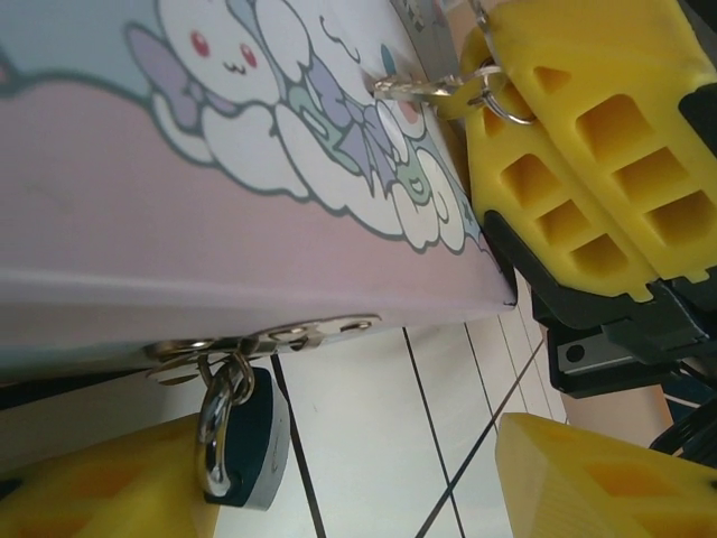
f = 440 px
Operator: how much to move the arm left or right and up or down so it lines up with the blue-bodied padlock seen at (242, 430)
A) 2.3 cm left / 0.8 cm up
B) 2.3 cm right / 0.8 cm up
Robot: A
